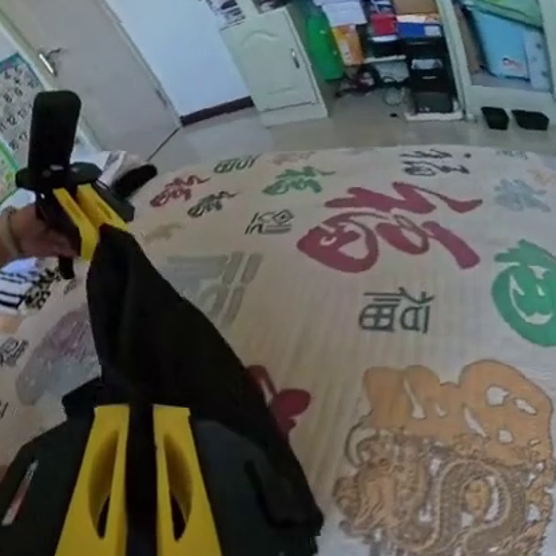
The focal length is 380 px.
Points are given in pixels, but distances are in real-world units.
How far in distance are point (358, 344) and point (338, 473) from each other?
12.1cm

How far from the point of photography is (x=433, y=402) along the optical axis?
0.916 feet

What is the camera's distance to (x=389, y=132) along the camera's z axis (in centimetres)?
174.3

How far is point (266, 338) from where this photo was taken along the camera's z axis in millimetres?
363

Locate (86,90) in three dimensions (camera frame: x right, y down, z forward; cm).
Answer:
(-102.6, -123.4, 208.0)

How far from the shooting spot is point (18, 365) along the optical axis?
1.489ft

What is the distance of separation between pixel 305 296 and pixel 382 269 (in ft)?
0.284

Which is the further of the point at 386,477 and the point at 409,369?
the point at 409,369

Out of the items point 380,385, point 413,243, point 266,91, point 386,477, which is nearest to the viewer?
point 386,477

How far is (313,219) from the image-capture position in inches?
19.97

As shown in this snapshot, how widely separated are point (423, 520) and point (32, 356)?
0.517 metres

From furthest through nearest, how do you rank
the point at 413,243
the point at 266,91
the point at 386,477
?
the point at 266,91 > the point at 413,243 > the point at 386,477

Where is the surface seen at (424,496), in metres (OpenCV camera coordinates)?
(0.108, 0.131, 0.223)

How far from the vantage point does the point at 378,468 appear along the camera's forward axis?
9.55 inches

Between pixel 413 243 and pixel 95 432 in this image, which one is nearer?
pixel 95 432

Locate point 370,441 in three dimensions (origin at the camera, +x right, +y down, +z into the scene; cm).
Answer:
(7.3, 11.1, 26.0)

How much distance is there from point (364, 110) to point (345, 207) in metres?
1.763

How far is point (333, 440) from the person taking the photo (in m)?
0.266

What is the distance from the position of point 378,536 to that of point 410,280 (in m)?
0.246

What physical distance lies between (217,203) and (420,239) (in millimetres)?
323

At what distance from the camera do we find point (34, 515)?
0.180 ft

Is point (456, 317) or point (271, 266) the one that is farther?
point (271, 266)

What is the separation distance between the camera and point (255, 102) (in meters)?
2.110
